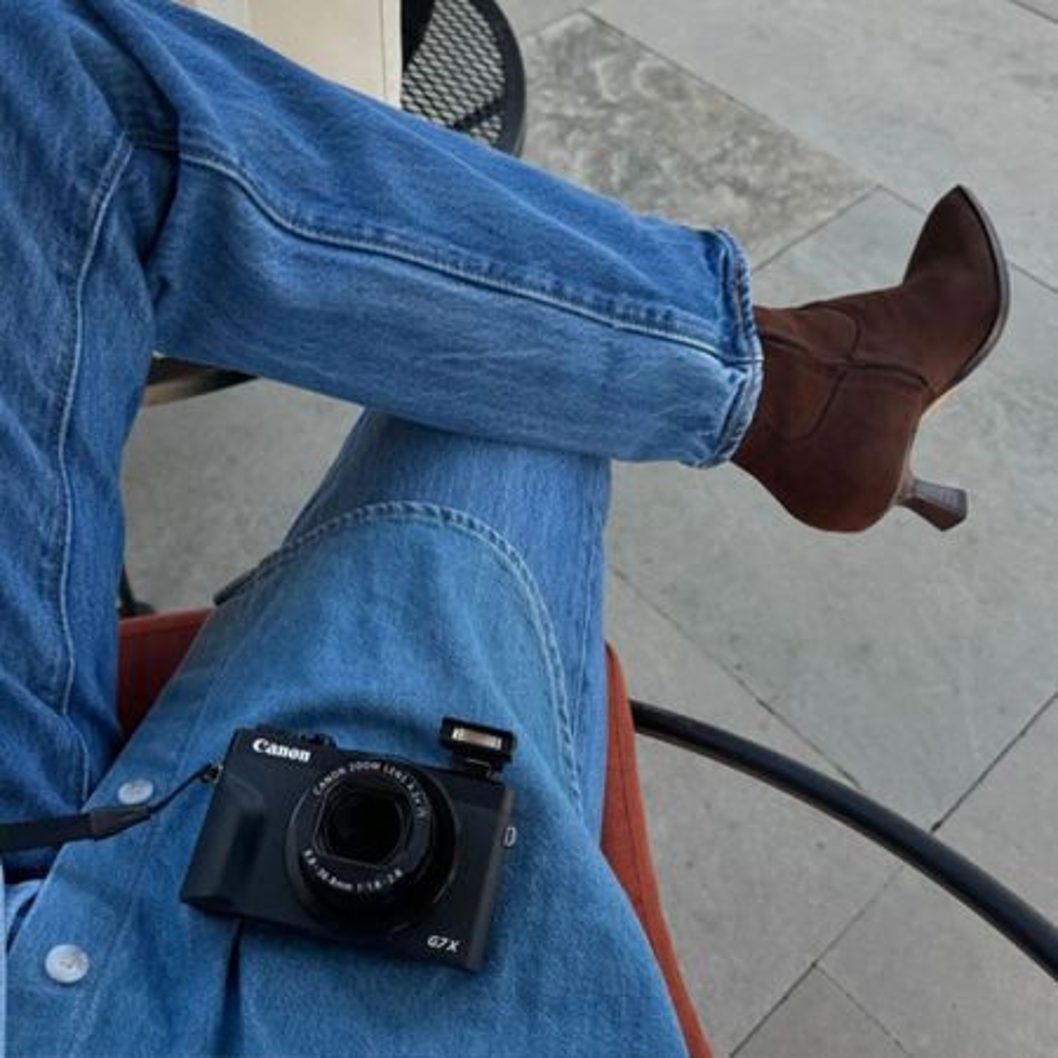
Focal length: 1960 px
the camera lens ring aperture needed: 2.4 in
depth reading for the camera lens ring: 27.7 in
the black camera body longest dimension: 4.4 in
